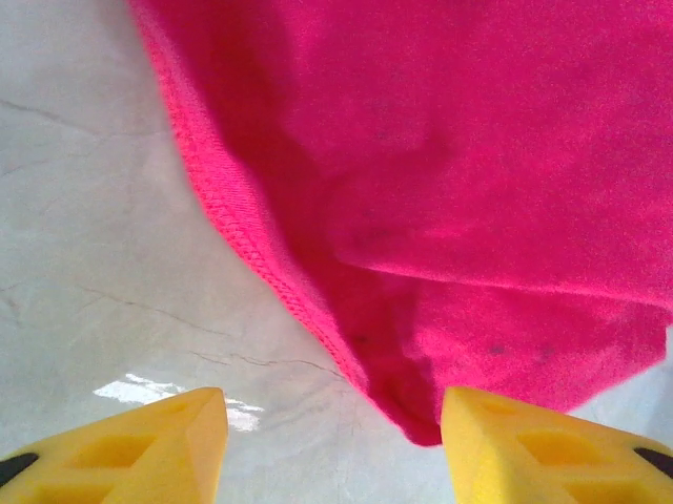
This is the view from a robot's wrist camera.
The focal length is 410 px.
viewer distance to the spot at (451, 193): 10.8 cm
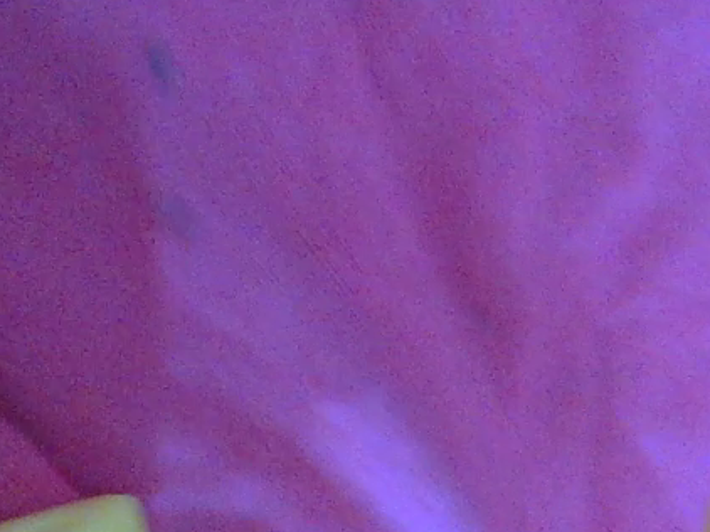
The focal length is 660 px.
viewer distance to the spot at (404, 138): 9.2 cm
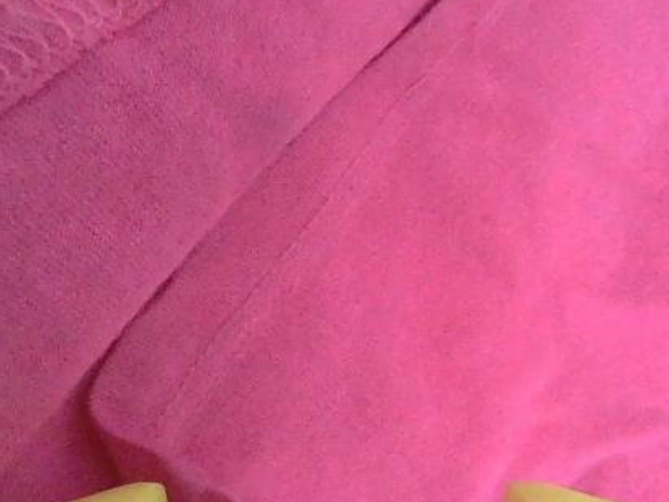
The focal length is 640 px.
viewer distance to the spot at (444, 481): 15.3 cm
